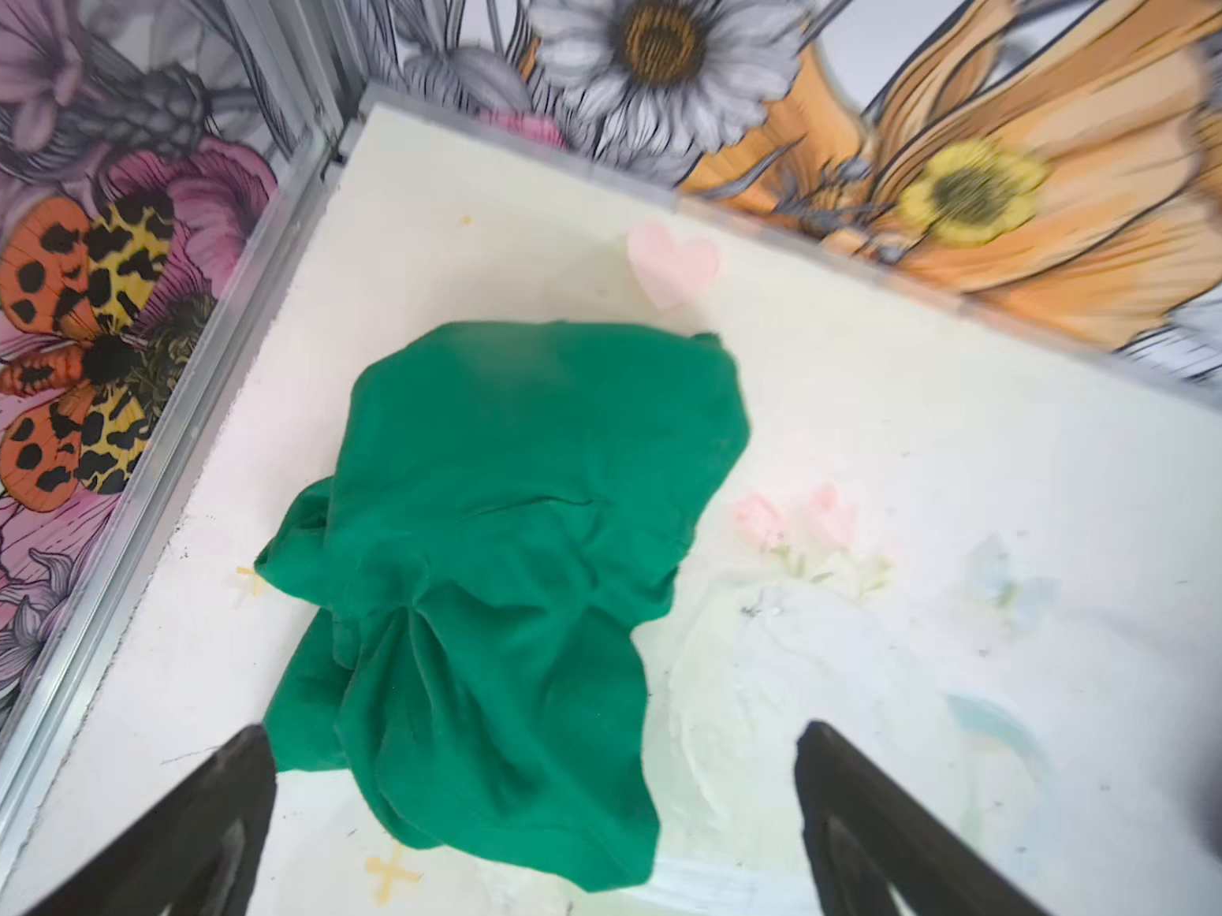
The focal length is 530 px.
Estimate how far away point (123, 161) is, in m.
0.23
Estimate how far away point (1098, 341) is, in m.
0.30
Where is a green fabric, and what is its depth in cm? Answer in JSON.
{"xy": [486, 549], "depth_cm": 18.7}
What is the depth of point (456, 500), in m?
0.19
